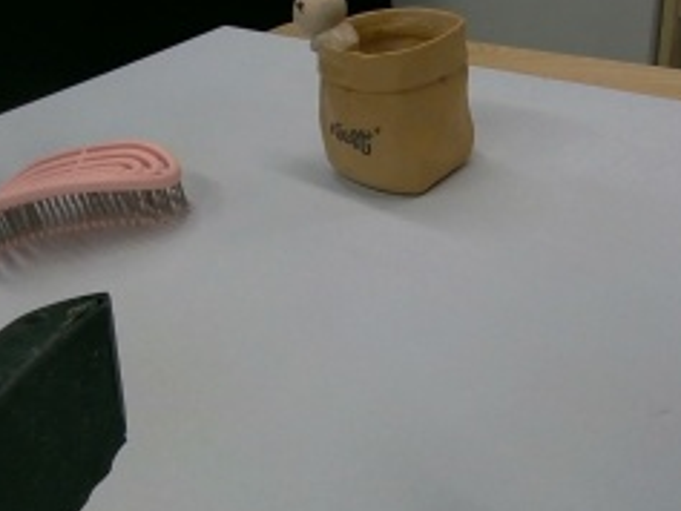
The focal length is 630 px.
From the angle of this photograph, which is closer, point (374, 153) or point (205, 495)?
point (205, 495)

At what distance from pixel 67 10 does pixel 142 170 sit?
100.2cm

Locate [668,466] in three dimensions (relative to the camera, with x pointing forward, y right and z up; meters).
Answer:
(0.177, 0.096, -0.062)

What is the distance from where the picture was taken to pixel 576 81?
1.468 ft

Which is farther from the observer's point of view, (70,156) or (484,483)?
(70,156)

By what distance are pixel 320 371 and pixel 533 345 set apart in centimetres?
8.0

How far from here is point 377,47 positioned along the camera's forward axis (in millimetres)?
351

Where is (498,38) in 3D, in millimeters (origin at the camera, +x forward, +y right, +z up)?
(1585, 403, 552)

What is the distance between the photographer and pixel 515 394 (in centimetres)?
20.9

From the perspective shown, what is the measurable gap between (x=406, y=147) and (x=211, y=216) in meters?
0.117

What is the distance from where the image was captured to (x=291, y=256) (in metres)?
0.304

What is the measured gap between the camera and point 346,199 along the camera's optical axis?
1.119 feet

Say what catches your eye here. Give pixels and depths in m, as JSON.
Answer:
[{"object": "tan pot", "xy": [392, 101], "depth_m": 0.300}]

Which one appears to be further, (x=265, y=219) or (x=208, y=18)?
(x=208, y=18)

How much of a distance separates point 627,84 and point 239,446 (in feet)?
1.243

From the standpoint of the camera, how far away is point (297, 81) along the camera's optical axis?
1.684 ft

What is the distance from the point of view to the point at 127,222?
36.5 centimetres

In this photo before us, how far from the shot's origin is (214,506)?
0.197 meters
